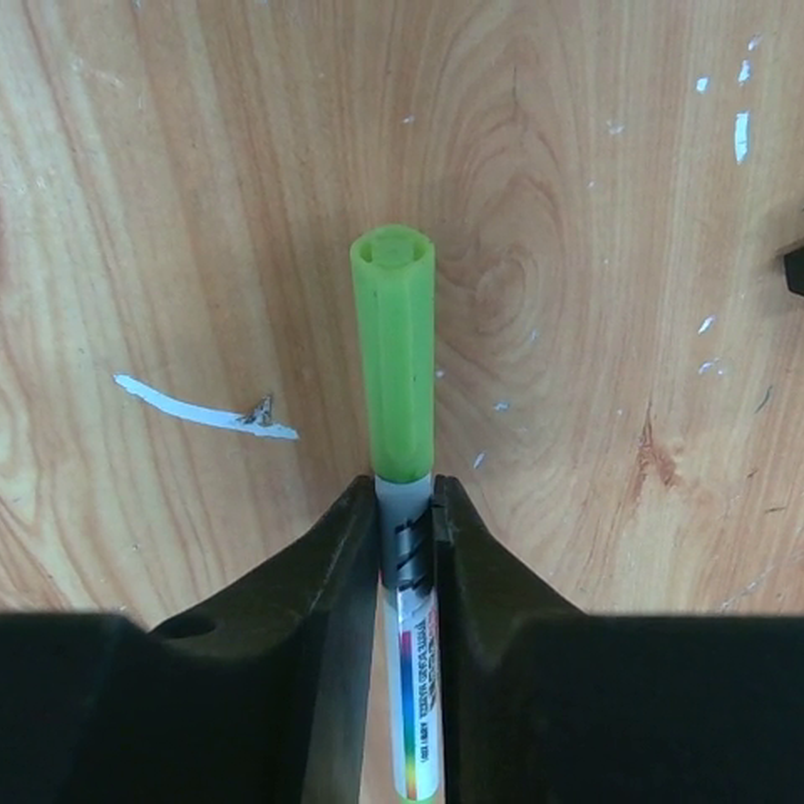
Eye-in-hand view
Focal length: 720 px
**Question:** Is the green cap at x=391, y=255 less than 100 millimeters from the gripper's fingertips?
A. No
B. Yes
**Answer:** B. Yes

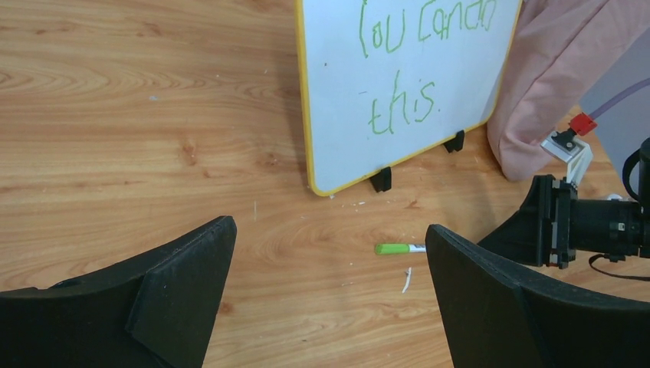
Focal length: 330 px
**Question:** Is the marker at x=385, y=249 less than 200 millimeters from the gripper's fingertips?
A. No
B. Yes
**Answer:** A. No

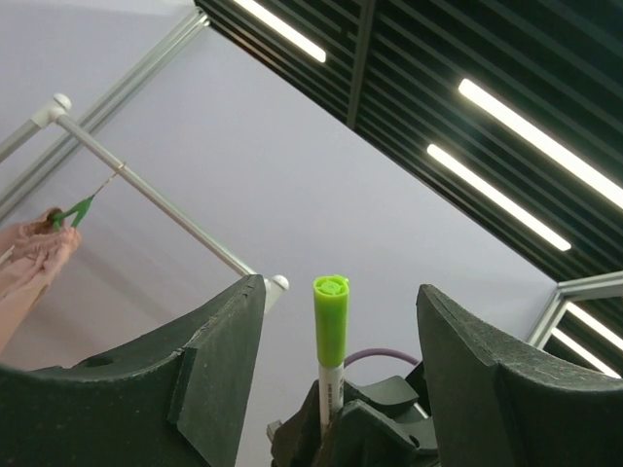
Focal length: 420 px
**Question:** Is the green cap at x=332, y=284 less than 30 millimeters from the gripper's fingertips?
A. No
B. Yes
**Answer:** B. Yes

